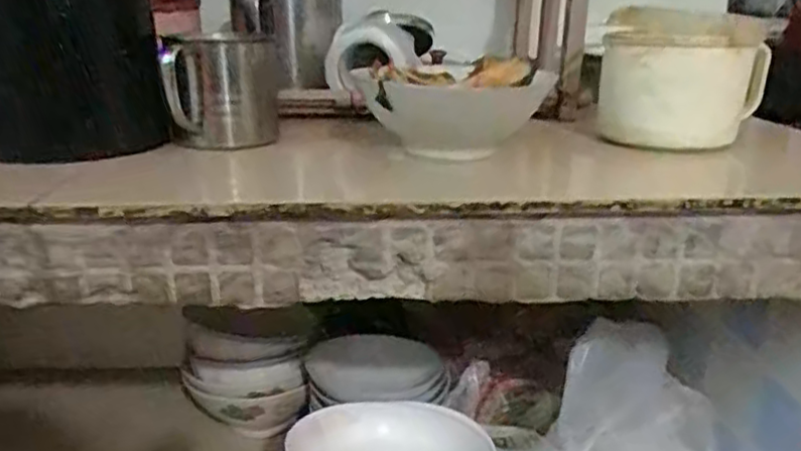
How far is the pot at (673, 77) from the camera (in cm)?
56.6
